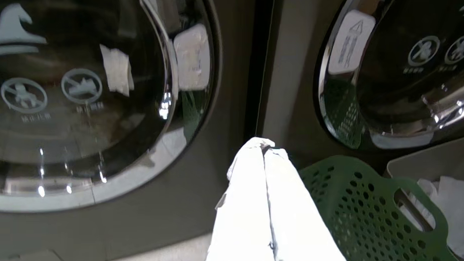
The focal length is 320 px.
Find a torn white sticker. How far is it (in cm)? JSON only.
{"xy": [358, 22], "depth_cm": 44.7}
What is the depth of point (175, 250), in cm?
87.7
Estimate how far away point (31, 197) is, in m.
0.567
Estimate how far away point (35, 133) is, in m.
0.460
